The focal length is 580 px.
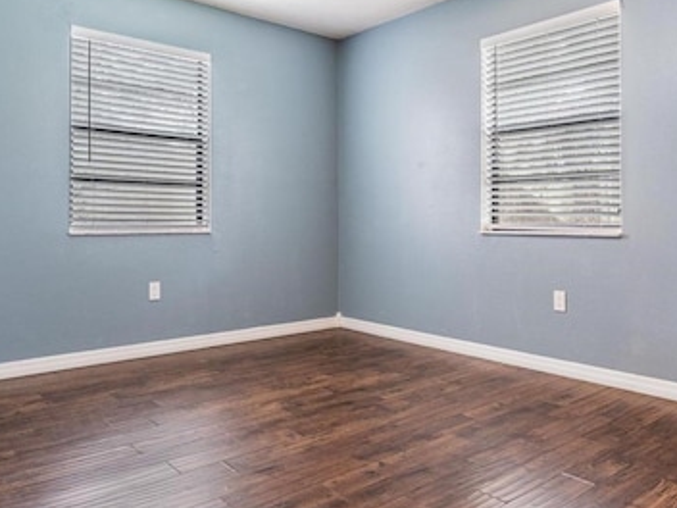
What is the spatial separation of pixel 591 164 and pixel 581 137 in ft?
0.59

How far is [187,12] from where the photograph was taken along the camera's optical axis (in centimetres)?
429

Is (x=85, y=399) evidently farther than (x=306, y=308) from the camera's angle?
No

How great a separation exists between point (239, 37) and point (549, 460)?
3762 millimetres

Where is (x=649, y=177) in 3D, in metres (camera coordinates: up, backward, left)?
(0.42, -3.13, -1.72)

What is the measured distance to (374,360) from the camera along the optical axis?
3.96 m

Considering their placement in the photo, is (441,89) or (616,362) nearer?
(616,362)

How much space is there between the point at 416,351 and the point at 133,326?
1.99m

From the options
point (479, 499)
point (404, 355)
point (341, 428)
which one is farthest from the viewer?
point (404, 355)

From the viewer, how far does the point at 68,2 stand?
3750 millimetres

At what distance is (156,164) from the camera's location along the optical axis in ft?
13.8

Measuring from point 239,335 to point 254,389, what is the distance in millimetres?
1344

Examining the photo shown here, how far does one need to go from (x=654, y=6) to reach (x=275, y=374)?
303 centimetres

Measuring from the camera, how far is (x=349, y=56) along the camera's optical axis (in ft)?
16.7

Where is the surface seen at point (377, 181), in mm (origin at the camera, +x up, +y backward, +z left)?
(611, -4853, -337)

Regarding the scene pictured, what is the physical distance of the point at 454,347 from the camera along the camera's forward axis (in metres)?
4.21

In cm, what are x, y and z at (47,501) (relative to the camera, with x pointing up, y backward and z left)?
(-82, -202, 96)

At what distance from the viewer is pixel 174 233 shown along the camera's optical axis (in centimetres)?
429

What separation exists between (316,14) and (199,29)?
2.99ft

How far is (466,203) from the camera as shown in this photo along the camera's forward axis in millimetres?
4134

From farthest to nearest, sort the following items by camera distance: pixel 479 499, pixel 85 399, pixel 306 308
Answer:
pixel 306 308 > pixel 85 399 > pixel 479 499

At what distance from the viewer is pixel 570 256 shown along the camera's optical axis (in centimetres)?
351

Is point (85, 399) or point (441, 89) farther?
point (441, 89)
